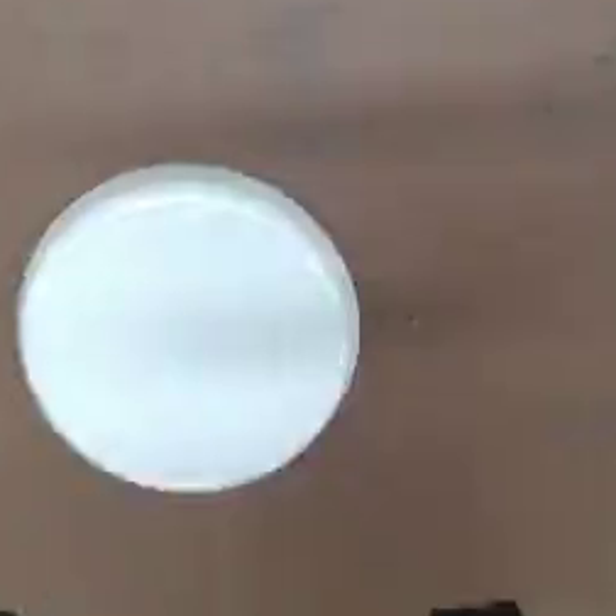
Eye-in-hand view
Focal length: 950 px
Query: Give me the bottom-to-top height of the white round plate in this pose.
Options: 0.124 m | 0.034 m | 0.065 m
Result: 0.034 m
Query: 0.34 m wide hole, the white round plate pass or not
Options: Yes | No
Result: Yes
